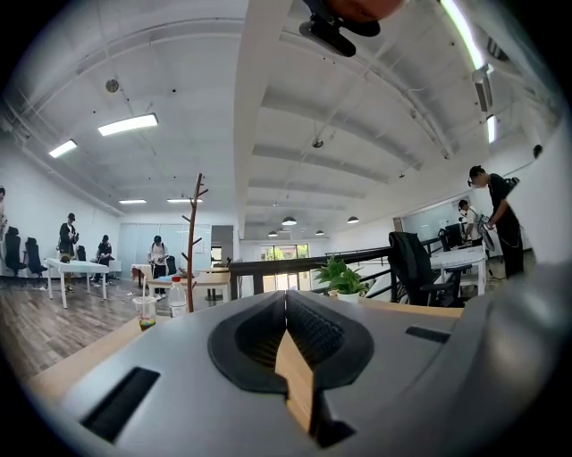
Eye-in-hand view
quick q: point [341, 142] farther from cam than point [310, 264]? Yep
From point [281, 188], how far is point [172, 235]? 4.95 metres
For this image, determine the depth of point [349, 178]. 5.09 metres
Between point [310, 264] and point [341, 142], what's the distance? 3.73 metres
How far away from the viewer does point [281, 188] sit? 5.17 metres
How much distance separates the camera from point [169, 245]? 4.58 metres
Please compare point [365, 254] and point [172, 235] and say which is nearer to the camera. Point [365, 254]
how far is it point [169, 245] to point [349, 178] 7.94 metres
